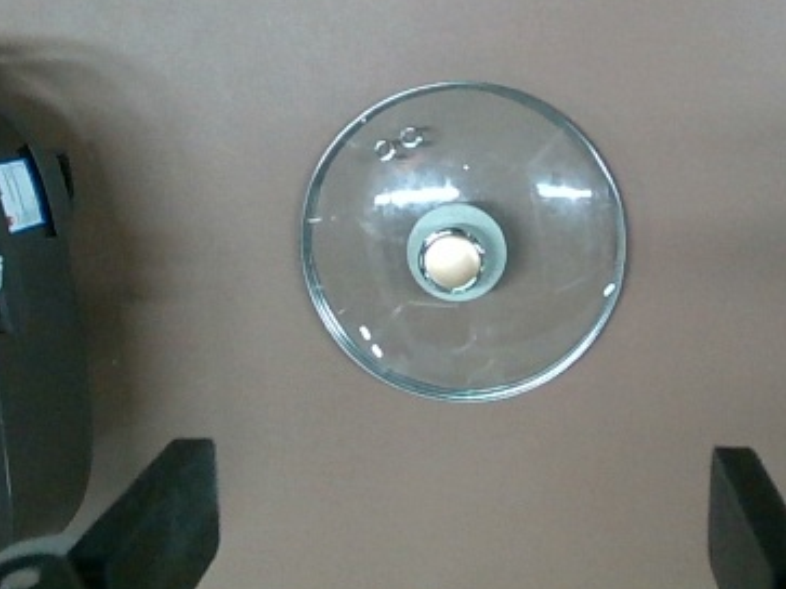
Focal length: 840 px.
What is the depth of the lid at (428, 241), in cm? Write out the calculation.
True size ≈ 24.2 cm
Opposite edges: (302, 241), (624, 241)
Size in the image = 624 − 302 = 322 px
Distance from the camera = focal length × true size ÷ size in the image = 840 × 24.2 ÷ 322 = 63.1 cm
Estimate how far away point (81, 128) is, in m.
0.626
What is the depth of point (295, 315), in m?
0.640
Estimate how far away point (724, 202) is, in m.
0.620
